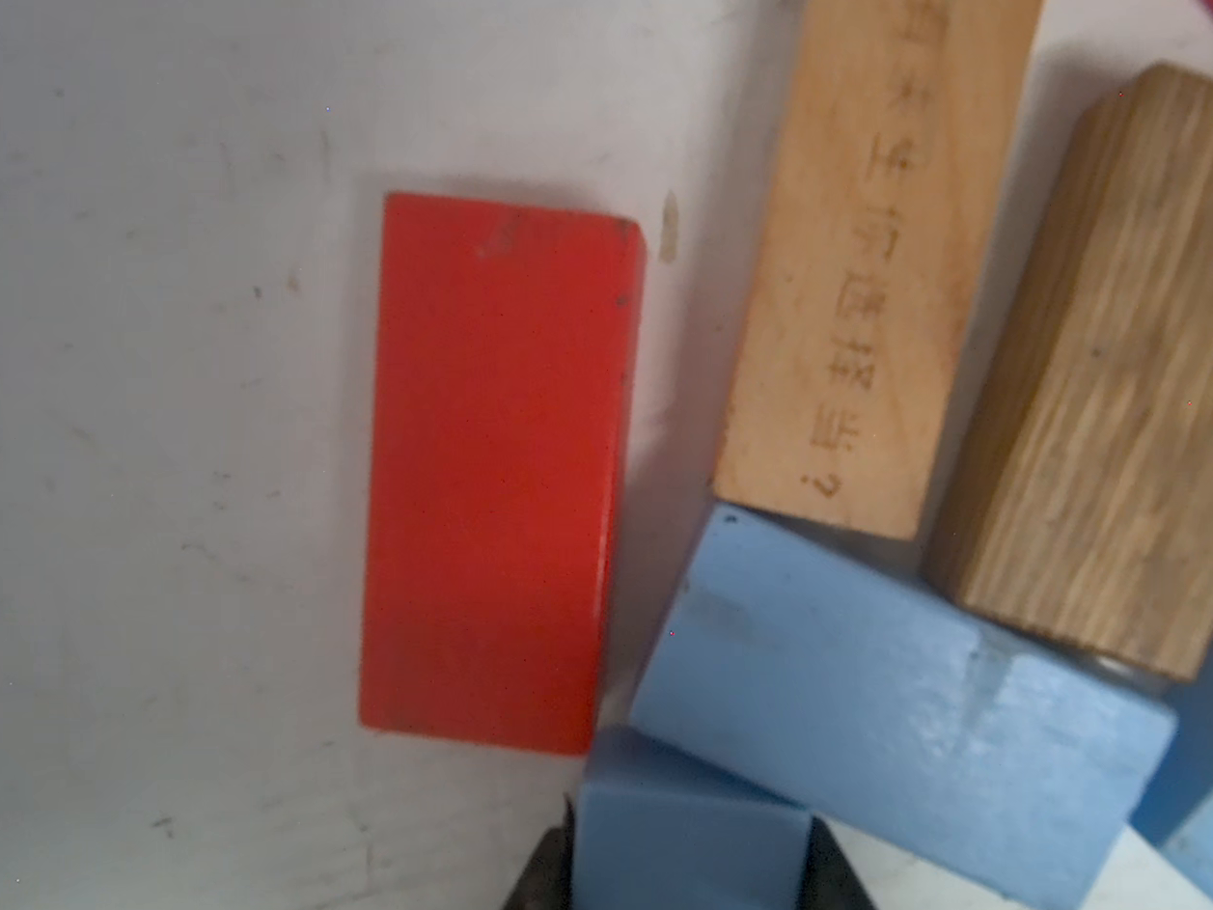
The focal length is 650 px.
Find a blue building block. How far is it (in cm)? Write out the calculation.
Position in the image: (827, 680)
Edge pixels: (670, 610), (1127, 814)
Apparent size = √((1127 - 670)² + (814 - 610)²) = 500 px
True size ≈ 5.9 cm
Distance from the camera = focal length · true size / apparent size = 650 · 5.9 / 500 = 7.7 cm
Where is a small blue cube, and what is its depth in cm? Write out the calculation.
Position in the image: (692, 845)
Edge pixels: (573, 867), (798, 897)
Apparent size = √((798 - 573)² + (897 - 867)²) = 227 px
True size ≈ 2.8 cm
Distance from the camera = focal length · true size / apparent size = 650 · 2.8 / 227 = 8.0 cm
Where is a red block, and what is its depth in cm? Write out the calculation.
Position in the image: (511, 290)
Edge pixels: (464, 739), (517, 207)
Apparent size = √((517 - 464)² + (739 - 207)²) = 535 px
True size ≈ 5.8 cm
Distance from the camera = focal length · true size / apparent size = 650 · 5.8 / 535 = 7.0 cm
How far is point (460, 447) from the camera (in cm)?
7.4
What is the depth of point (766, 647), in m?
0.08
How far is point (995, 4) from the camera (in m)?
0.07
